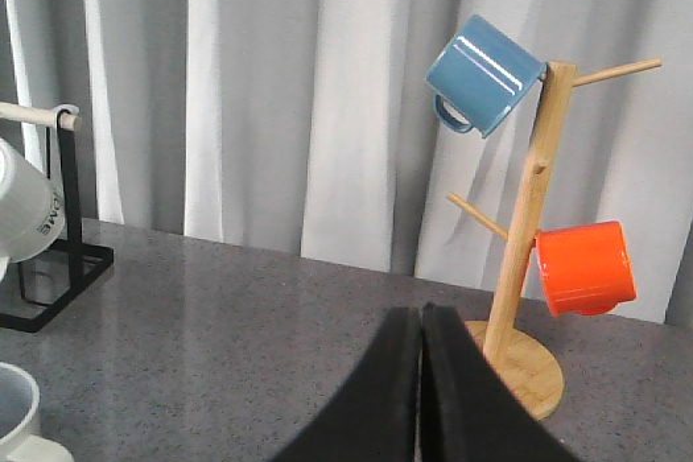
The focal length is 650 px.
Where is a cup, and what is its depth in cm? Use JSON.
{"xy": [482, 73], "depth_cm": 47.0}
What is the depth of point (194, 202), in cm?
73.4
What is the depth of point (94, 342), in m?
0.56
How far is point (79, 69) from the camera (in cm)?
70.4
